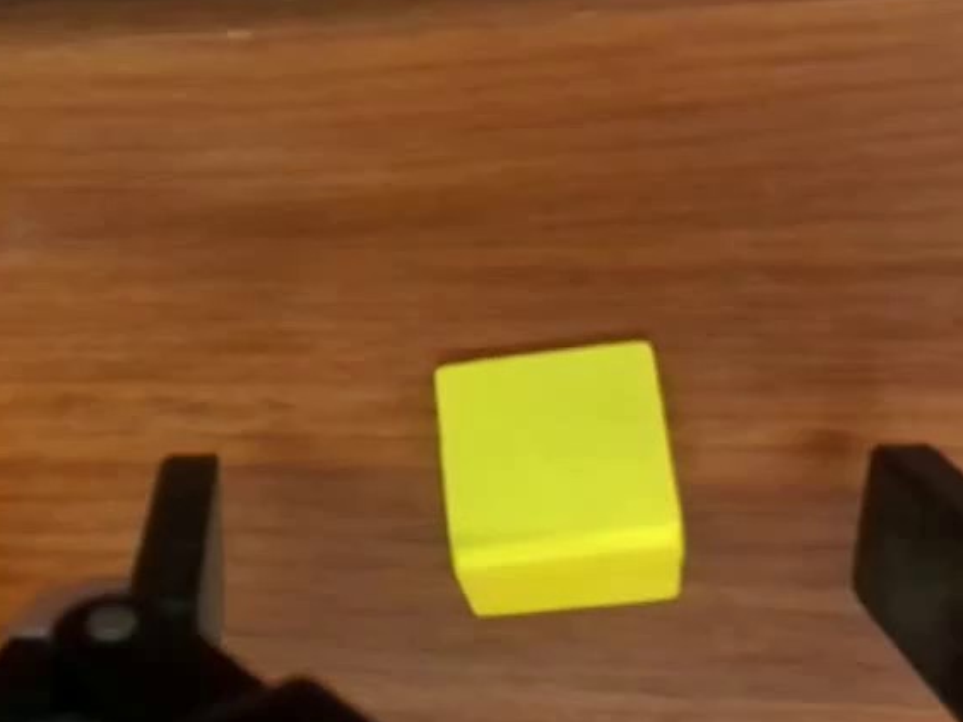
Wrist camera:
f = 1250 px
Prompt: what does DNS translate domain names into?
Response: IP addresses

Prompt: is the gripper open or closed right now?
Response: The gripper is open, with its two fingers spread apart.

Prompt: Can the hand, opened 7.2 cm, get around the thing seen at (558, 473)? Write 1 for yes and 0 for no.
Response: 1

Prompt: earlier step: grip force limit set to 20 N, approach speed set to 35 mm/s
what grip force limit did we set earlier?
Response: The grip force limit was set to 20 N.

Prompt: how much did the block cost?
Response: I can't tell its price from a photo.

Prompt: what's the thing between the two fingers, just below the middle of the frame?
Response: It's a plain yellow block with slightly rounded edges.

